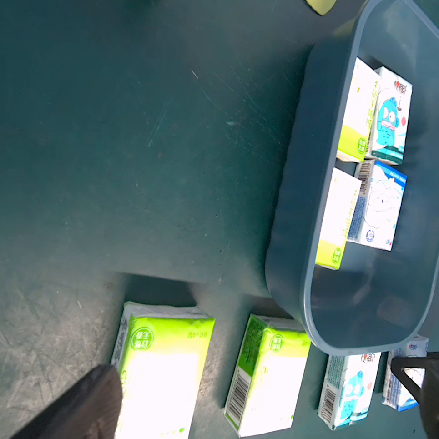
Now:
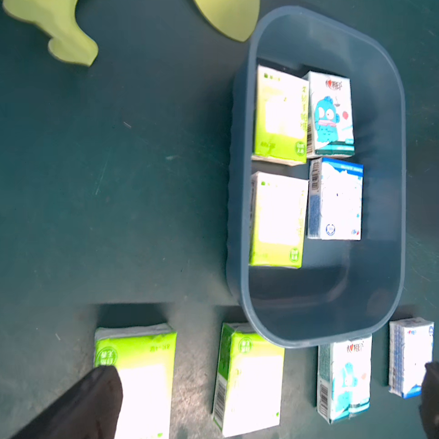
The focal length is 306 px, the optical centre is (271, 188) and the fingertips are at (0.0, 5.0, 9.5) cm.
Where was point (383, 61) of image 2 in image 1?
out of view
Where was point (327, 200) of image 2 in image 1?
[372, 205]
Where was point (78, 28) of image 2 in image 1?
out of view
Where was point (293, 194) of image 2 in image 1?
[348, 192]
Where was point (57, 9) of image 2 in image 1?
out of view
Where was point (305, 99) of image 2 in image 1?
[375, 95]
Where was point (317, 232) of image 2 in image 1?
[357, 235]
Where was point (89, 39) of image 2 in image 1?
out of view
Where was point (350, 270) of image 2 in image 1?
[373, 279]
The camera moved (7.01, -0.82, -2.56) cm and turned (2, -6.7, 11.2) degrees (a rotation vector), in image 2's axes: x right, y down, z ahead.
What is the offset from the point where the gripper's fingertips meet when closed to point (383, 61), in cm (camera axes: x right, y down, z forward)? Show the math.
Same point in image 1: out of view, so can't triangulate
Depth ~ 27.7 cm
Right of the camera ~ 10.1 cm
Down from the camera ~ -10.8 cm
Offset = (right, down, depth) - fingertips = (10.1, -10.8, 27.7) - (0.0, 5.0, 9.5) = (10.1, -15.8, 18.2) cm
Between the fingers? no
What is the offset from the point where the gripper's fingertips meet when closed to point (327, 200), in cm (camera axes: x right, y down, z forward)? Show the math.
Same point in image 1: (372, 205)
Lens distortion: small
Without the rotation = (372, 205) rotated by (-2, 6.7, -11.2) degrees = (416, 192)
Shift in x = 416 - 327 = 89 px
Pixels from centre = 416 - 271 = 145 px
Depth = (focal length * move right - pixels from centre * move ahead) / shift = (306 * 7.01 - 145 * (-2.56)) / 89 = (2145.06 - (-371.2)) / 89 = 2516.26 / 89 = 28.3 cm
Right of the camera = (x - centre x) * depth / focal length = (327 - 271) * 28.3 / 306 = 5.2 cm
Down from the camera = (y - centre y) * depth / focal length = (200 - 188) * 28.3 / 306 = 1.1 cm
Offset = (right, down, depth) - fingertips = (5.2, 1.1, 28.3) - (0.0, 5.0, 9.5) = (5.2, -3.9, 18.8) cm
Between the fingers? no
